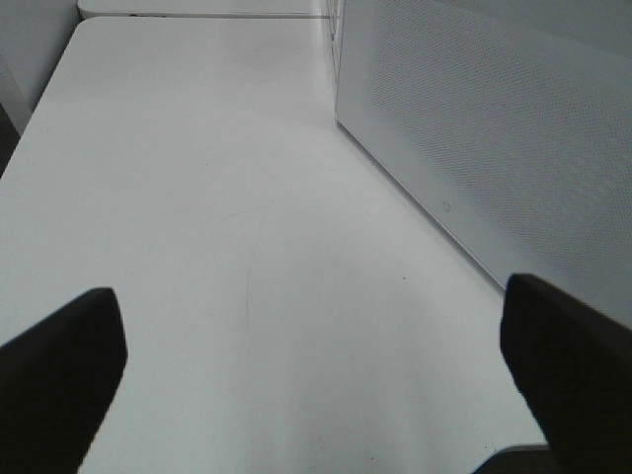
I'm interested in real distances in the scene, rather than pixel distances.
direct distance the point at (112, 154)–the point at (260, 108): 177 millimetres.
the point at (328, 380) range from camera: 372 millimetres.
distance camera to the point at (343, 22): 487 millimetres.
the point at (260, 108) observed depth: 591 millimetres.
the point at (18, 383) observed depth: 80 millimetres.
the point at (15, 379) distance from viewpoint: 80 millimetres.
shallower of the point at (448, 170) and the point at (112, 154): The point at (448, 170).
